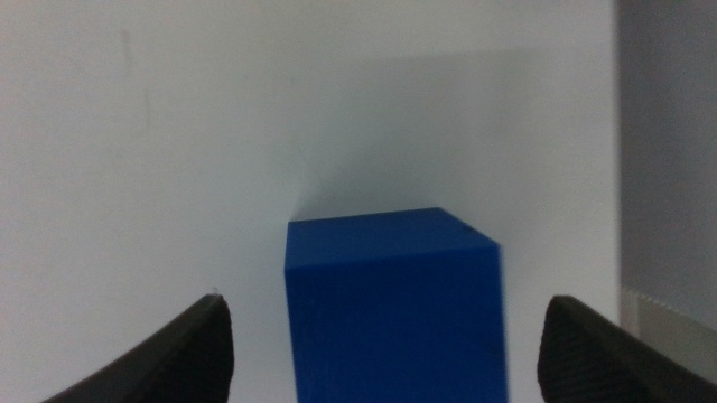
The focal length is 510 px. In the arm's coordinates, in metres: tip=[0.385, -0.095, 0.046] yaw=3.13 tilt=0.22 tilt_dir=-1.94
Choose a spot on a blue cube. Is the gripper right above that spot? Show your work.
Blue cube: at (392, 305)
Spot straight below the gripper: (387, 335)
Error right in the picture ≈ 0.001 m
Error up in the picture ≈ 0.008 m
Picture right, in the arm's axes = (cos(yaw), sin(yaw)) = (cos(3.13), sin(3.13)) = (-1.000, 0.012)
Picture up, in the arm's axes = (-sin(yaw), cos(yaw)) = (-0.012, -1.000)
Move = error right × picture right + error up × picture up = 0.001 × (-1.000, 0.012) + 0.008 × (-0.012, -1.000) = (-0.001, -0.008) m
Goal = tip + move = (0.385, -0.095) + (-0.001, -0.008) = (0.384, -0.103) m
Length of the move = √((-0.001)² + (-0.008)²) = 0.008 m
Lined up (within 0.02 m)? 0.008 < 0.02, so yes
